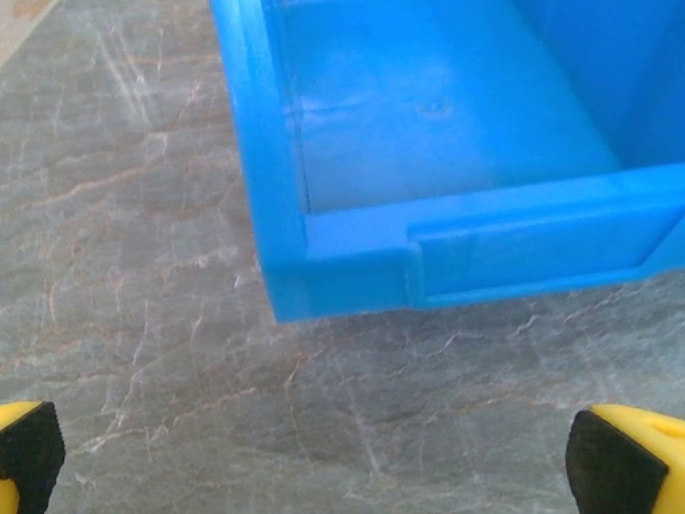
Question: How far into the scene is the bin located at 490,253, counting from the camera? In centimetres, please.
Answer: Roughly 13.9 centimetres.

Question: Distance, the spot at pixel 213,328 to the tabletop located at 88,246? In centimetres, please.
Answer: Roughly 7.0 centimetres.

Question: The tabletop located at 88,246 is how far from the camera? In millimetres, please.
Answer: Roughly 209 millimetres.

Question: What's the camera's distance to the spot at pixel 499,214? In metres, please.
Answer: Roughly 0.135 metres.

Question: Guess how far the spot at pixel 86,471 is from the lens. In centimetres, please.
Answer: Roughly 15.8 centimetres.

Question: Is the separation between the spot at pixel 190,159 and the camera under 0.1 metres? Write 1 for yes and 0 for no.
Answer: 0

